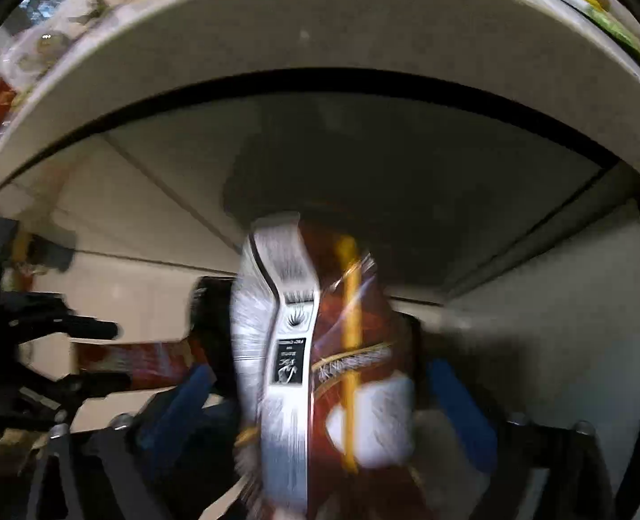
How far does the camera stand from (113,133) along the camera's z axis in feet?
0.557

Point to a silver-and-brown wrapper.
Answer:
[318, 356]

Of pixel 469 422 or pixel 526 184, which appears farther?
pixel 526 184

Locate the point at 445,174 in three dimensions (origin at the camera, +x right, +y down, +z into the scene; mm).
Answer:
(96, -68, 190)

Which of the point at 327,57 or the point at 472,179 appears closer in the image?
the point at 327,57

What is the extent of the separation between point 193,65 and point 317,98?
0.240ft

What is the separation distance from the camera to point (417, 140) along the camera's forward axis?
0.158 metres

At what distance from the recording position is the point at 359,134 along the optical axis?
0.164 metres

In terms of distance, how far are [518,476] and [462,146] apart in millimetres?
177

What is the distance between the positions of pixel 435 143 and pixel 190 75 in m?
0.155

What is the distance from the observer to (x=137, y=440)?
54 millimetres

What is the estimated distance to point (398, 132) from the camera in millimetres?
154

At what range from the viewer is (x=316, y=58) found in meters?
0.108

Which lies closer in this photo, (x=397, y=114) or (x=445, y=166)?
(x=397, y=114)

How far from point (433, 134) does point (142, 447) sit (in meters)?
0.204

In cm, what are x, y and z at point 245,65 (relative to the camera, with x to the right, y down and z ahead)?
(-3.9, -10.3, 11.5)

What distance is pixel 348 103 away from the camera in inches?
5.42

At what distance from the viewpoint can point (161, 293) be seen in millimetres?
659
